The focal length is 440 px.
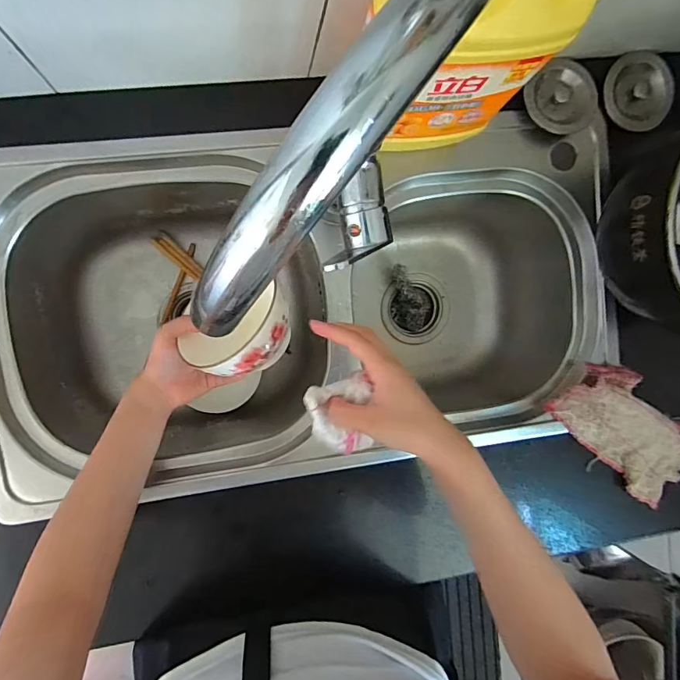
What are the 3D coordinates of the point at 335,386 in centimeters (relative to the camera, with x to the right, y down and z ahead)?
(-0.5, 4.1, 37.7)

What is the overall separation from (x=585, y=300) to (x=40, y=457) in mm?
647

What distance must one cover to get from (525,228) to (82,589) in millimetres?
646

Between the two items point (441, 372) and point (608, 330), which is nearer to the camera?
point (608, 330)

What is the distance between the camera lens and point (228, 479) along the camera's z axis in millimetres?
474

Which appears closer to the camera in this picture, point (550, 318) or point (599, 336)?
point (599, 336)

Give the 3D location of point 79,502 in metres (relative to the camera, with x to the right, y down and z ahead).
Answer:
(-0.228, 0.142, 0.361)

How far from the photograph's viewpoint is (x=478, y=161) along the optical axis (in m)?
0.51

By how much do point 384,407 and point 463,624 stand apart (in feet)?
1.03

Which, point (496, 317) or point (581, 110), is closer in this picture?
point (581, 110)

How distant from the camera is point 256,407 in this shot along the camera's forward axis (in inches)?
24.11

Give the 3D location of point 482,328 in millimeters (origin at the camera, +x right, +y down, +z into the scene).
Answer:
(217, -17, 694)

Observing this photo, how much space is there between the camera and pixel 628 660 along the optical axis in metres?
1.27

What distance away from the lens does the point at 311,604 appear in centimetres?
49.1

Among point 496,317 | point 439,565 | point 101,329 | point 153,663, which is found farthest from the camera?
point 496,317

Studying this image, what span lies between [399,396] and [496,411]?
0.26 metres

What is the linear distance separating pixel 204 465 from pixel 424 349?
414mm

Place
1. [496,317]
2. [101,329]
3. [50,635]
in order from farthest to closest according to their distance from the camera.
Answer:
[496,317] → [101,329] → [50,635]

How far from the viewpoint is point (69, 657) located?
0.29 m

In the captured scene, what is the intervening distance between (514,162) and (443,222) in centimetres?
15.8

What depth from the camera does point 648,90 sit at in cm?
52.7

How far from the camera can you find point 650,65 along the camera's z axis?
51.9cm

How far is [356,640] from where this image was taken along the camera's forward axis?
1.369ft
